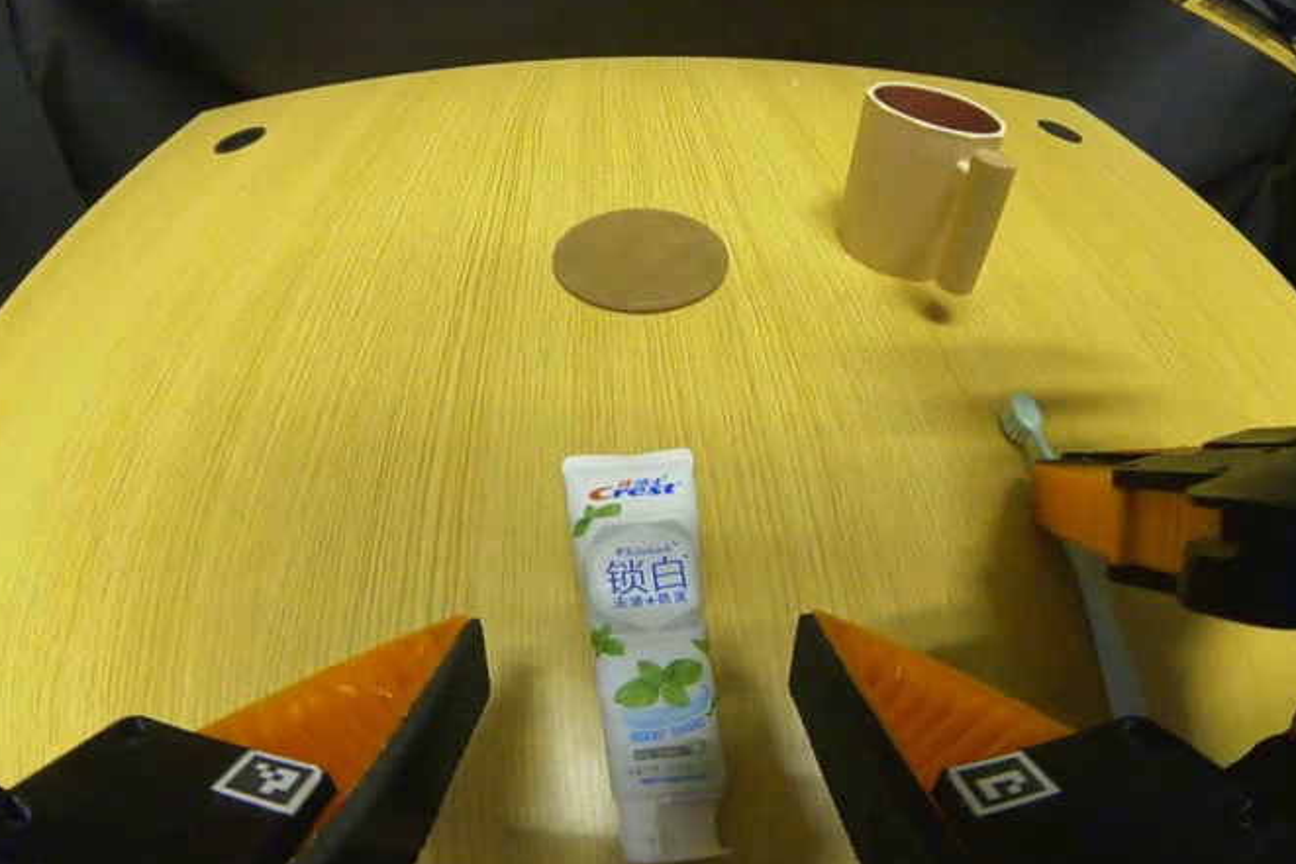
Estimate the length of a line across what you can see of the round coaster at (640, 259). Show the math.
Actual size: about 8.8 cm
Opposite edges: (551, 261), (730, 261)
Size in pixels = 730 - 551 = 179 px
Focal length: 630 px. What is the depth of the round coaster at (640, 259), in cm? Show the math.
Distance from the camera = focal length * actual size / size in pixels = 630 * 8.8 / 179 = 31.0 cm
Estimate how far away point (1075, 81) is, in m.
0.55
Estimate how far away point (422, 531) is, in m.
0.20
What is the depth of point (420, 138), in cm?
41.3
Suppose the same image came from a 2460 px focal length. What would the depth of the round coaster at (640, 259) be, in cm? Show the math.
Distance from the camera = focal length * actual size / size in pixels = 2460 * 8.8 / 179 = 120.9 cm
